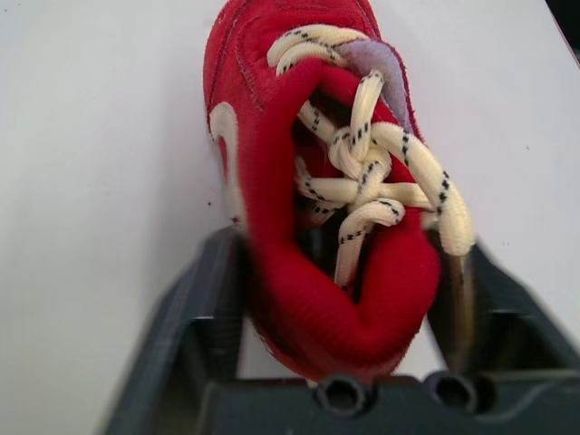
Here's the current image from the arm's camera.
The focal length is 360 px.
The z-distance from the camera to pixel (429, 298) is 6.8cm.
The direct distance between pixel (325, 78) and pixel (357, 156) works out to 2.0cm.
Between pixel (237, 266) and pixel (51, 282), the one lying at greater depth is pixel (51, 282).
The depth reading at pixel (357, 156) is 7.5cm.
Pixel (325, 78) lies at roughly 7.9cm from the camera.
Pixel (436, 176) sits 6.9cm from the camera.
